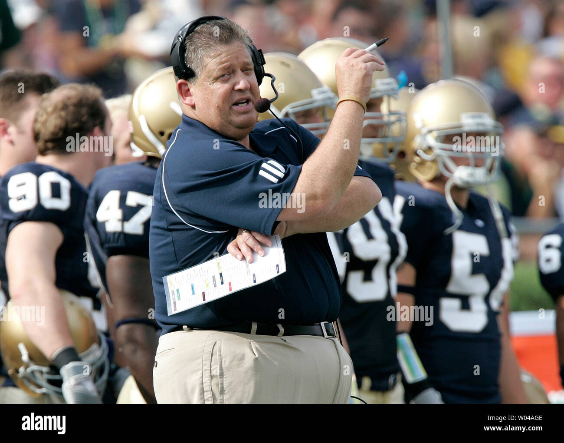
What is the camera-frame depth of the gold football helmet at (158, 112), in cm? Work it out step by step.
Edges: (160, 70), (159, 158)
Physical size across the line of sight: about 37.3 cm
Apparent size = sqrt((160 - 159)^2 + (158 - 70)^2) = 88 px
Focal length: about 1560 px
Depth = focal length * physical size / apparent size = 1560 * 37.3 / 88 = 661.2 cm
